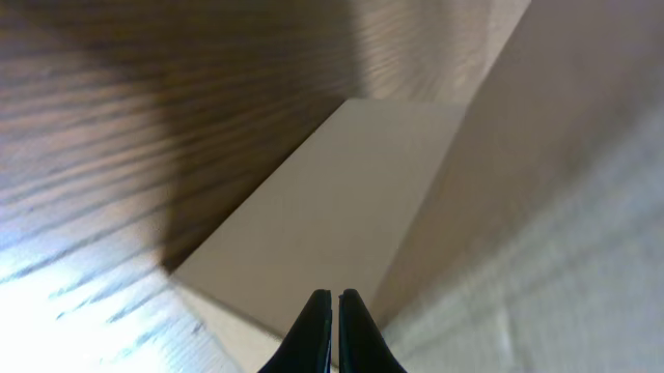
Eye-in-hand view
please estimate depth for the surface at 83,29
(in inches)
about 4.8 inches
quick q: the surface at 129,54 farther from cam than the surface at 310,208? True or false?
false
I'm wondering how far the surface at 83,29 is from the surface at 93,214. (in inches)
about 2.8 inches
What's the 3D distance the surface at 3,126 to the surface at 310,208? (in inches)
about 4.9 inches
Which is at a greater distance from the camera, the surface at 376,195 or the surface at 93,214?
the surface at 376,195
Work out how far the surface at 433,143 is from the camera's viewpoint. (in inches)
about 8.2 inches
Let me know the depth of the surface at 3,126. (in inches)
about 4.3 inches
